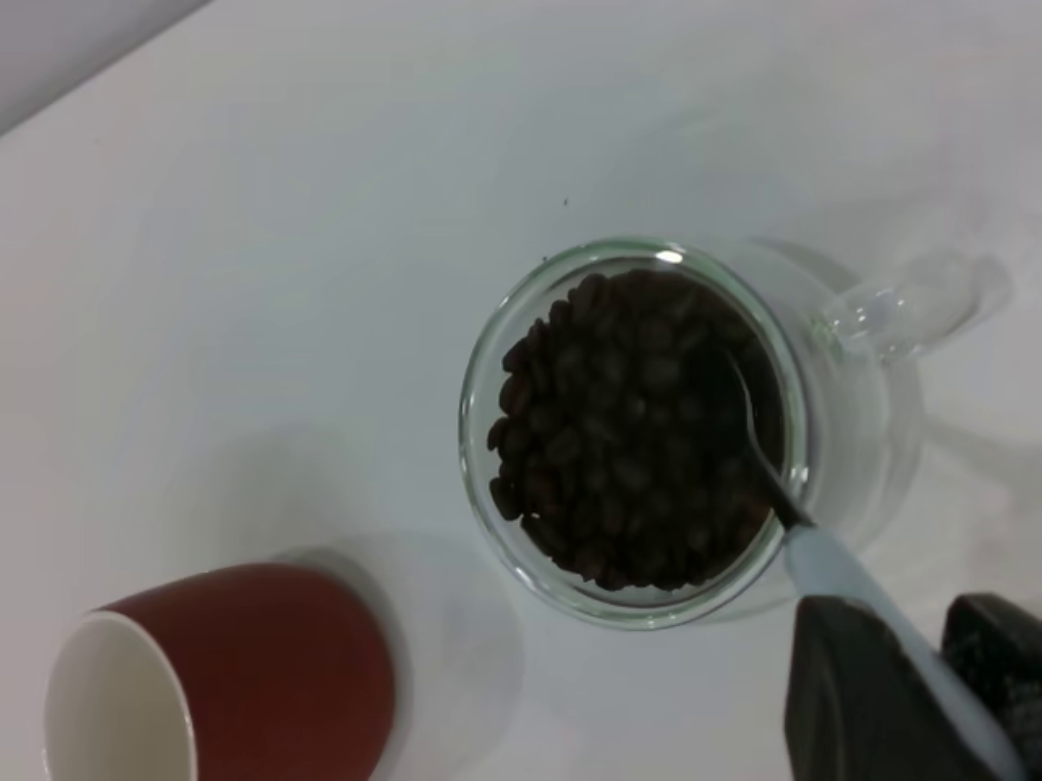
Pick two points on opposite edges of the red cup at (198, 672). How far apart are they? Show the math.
Real size ~ 11.0 cm
Endpoints: (52, 672), (391, 672)
Size in pixels = 391 - 52 = 339 px
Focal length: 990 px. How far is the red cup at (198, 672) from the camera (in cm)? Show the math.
Depth = focal length * real size / size in pixels = 990 * 11.0 / 339 = 32.1 cm
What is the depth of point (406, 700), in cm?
35.6
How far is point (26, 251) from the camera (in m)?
0.498
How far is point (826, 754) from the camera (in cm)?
10.6
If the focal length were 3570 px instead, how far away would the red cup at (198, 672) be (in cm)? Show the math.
Depth = focal length * real size / size in pixels = 3570 * 11.0 / 339 = 115.8 cm
